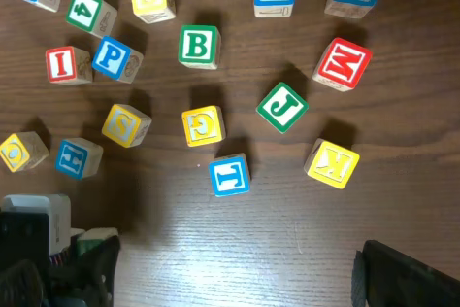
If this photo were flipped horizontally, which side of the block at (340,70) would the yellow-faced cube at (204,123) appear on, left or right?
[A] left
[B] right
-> [B]
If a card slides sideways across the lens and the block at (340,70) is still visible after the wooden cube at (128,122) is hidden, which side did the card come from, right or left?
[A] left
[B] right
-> [A]
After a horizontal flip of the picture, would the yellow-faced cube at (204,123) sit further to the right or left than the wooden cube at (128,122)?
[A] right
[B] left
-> [B]
